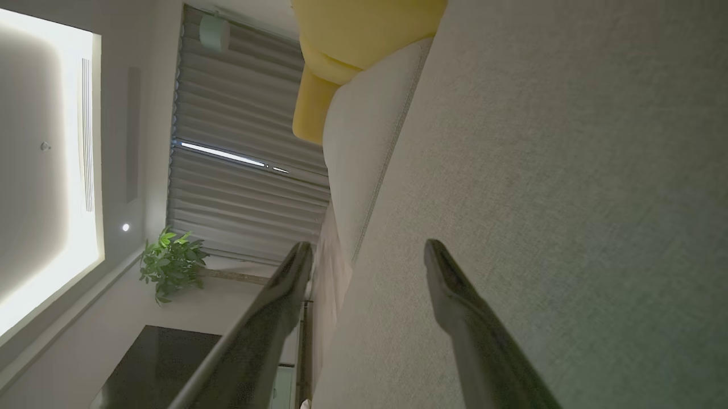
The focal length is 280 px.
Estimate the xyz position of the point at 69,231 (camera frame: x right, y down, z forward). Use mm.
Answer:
(-2704, 39, 2450)

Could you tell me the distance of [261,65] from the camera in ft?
10.664

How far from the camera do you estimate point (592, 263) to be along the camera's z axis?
0.388 feet

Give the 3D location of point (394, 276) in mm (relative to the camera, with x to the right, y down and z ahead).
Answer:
(30, 50, 282)

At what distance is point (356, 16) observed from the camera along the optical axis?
0.650 meters

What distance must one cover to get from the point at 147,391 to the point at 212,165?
2.588 m

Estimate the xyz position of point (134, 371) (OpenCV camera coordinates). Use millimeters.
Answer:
(-1915, 1207, 2252)

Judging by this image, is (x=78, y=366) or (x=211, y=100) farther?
(x=211, y=100)

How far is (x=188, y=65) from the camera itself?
314.2 cm

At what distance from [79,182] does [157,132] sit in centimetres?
115.5

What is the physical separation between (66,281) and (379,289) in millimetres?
3652

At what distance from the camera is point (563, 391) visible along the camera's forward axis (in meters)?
0.119

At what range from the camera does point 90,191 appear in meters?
2.571

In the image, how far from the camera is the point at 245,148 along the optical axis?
359.7 cm

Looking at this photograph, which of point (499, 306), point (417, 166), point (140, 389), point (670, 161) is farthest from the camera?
point (140, 389)

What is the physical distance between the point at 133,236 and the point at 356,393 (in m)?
4.448

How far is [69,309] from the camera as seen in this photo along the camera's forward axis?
2.606 metres

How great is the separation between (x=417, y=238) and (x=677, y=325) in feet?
0.582

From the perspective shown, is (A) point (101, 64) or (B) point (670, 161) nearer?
(B) point (670, 161)

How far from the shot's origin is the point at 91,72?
2.218 m

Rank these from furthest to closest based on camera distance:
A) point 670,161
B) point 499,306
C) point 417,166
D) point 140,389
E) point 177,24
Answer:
point 177,24 > point 140,389 > point 417,166 > point 499,306 > point 670,161

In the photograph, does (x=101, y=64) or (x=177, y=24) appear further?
(x=177, y=24)

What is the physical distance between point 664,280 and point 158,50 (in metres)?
4.250
